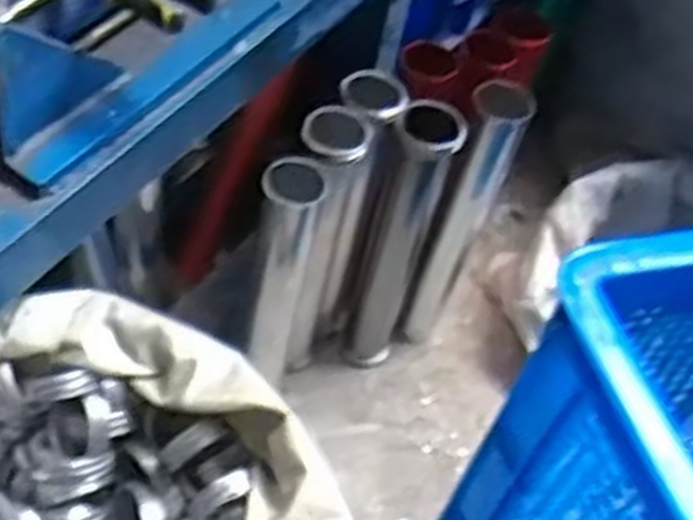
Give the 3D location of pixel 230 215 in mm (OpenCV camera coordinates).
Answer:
(-133, -50, 1143)

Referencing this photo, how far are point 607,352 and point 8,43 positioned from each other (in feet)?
1.27

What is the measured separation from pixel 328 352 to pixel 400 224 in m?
0.21

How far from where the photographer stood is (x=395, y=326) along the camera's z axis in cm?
115.2

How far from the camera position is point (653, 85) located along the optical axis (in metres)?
1.24

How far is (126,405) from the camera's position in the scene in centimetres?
65.6

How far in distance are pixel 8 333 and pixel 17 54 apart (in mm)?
189

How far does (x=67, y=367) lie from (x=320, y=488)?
19.3 centimetres

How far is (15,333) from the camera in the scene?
0.64 m

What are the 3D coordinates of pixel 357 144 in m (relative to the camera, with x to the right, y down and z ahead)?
(0.008, -0.102, 0.901)

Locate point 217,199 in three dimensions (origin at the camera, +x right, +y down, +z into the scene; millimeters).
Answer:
(-146, -68, 1128)

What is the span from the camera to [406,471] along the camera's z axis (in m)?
1.09

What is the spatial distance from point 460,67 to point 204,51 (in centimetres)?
31.5

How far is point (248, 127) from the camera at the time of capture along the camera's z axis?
1075 millimetres

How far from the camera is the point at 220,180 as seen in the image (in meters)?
1.11

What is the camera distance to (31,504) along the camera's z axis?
65.3 centimetres

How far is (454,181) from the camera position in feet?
3.19

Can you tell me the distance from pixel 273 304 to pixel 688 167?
1.704 ft
